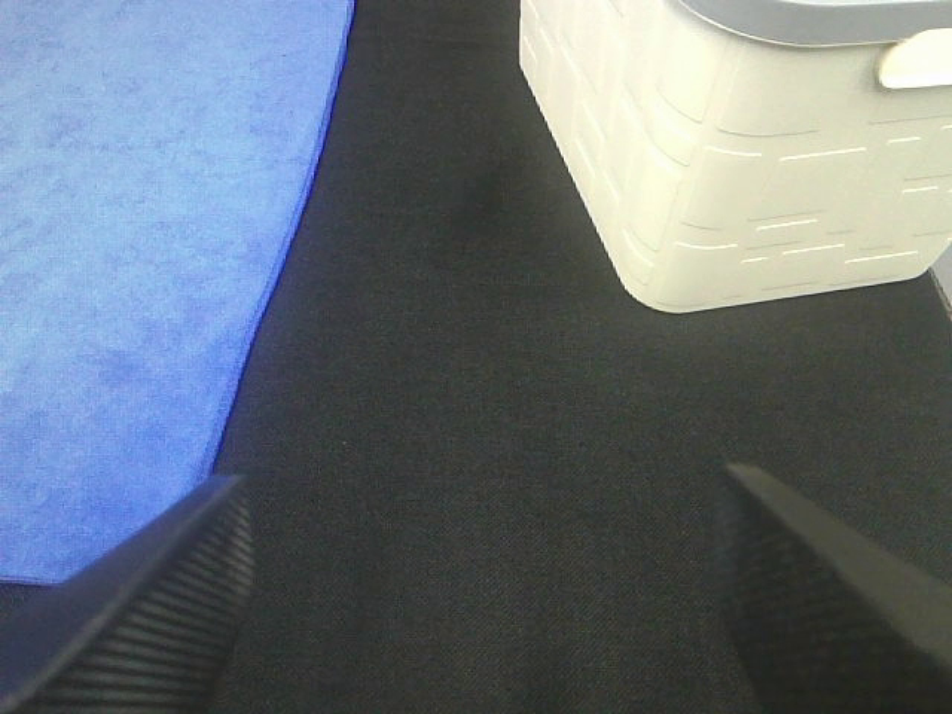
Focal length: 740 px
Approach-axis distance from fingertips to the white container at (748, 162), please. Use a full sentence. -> Measured along the approach axis, the fingertips are short of the white container at (748, 162) by 0.263 metres.
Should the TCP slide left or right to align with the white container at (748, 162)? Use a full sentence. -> Relative to the gripper, the white container at (748, 162) is on the right.
